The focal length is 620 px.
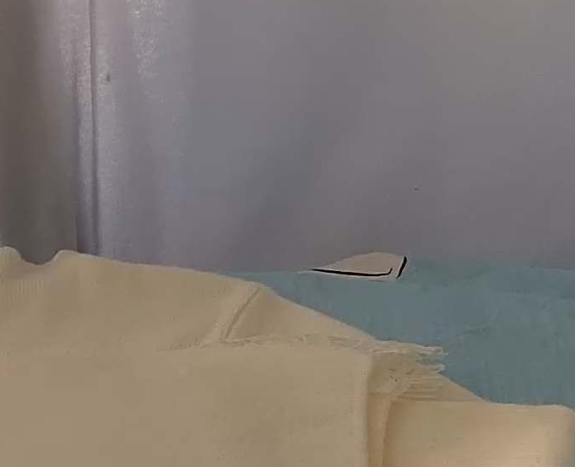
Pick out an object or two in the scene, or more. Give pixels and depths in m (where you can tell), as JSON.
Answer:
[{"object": "frayed sleeve cuff", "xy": [409, 365], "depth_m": 0.211}, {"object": "small white card", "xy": [359, 265]}]

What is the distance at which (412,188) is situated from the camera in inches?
15.59

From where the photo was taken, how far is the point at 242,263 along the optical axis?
41.6 cm

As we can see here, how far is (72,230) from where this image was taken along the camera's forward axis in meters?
0.402

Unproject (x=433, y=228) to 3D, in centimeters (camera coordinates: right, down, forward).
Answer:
(9.3, -0.5, 40.5)

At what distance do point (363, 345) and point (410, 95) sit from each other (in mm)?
201

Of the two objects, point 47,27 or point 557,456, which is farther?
point 47,27

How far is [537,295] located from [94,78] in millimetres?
275

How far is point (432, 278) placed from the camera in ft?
1.025

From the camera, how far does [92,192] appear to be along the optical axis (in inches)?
15.59

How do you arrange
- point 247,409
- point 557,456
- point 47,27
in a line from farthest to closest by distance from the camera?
point 47,27 > point 247,409 > point 557,456

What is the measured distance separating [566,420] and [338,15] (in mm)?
262

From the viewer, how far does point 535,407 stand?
189 mm

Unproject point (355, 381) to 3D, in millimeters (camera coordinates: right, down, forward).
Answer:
(22, 47, 200)

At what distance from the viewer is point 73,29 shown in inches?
14.07

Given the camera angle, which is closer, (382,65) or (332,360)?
(332,360)

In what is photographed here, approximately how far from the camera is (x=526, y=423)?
18.0 centimetres

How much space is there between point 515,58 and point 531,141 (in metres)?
0.054
